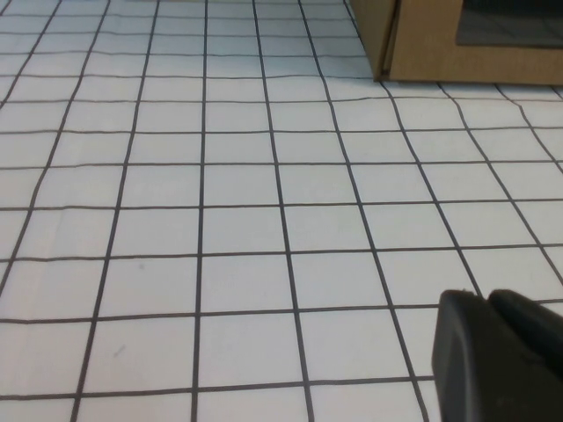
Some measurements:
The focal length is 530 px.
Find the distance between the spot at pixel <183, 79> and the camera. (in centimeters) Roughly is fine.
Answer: I'd say 41 cm.
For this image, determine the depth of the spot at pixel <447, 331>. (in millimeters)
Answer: About 108 mm.
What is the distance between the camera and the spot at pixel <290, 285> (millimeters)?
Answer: Roughly 270 mm.
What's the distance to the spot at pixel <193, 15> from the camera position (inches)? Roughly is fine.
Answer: The depth is 20 in.
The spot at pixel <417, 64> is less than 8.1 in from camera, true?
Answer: no
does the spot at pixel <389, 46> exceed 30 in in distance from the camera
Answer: no
